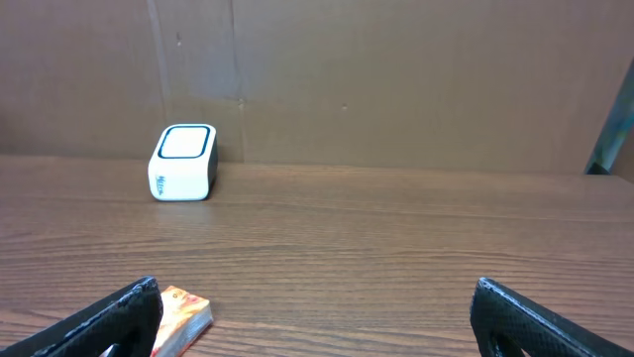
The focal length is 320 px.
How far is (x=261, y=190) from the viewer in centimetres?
54.4

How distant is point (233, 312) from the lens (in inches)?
12.37

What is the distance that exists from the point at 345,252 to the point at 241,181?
0.831 feet

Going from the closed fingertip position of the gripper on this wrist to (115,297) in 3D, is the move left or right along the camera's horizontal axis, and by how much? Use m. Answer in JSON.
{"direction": "left", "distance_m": 0.048}

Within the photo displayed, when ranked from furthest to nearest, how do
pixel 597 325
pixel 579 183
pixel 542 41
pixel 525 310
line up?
pixel 579 183, pixel 542 41, pixel 597 325, pixel 525 310

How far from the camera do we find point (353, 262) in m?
0.385

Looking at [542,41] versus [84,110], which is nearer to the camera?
[542,41]

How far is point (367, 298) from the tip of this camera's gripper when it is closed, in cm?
26.1

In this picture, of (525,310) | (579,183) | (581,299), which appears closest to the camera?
(525,310)

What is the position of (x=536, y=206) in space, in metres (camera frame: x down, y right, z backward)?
(0.047, 0.357, -0.512)

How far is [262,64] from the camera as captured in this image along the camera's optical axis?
0.570 m

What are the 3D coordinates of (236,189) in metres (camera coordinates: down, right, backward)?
(0.021, -0.131, -0.542)

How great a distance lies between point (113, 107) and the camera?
619 mm

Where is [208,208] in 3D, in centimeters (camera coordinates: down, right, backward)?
(4.8, -16.0, -48.8)

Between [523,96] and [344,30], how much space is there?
13.35 inches

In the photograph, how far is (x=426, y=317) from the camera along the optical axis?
0.314 m

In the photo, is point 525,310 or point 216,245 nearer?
point 525,310

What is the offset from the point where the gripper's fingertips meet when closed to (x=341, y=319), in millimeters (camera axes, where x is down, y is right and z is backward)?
(103, 26, -214)

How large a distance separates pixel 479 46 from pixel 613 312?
1.366 ft

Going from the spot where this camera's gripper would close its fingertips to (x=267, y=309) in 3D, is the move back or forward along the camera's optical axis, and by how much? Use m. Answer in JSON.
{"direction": "forward", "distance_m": 0.224}

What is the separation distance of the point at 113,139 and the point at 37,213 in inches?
8.78

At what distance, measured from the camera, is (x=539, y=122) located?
23.03 inches

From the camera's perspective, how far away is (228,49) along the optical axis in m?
0.561

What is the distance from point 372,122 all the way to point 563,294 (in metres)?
0.380

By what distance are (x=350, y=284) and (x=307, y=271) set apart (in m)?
0.051

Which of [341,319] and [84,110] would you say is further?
[84,110]

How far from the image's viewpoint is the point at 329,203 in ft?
1.660
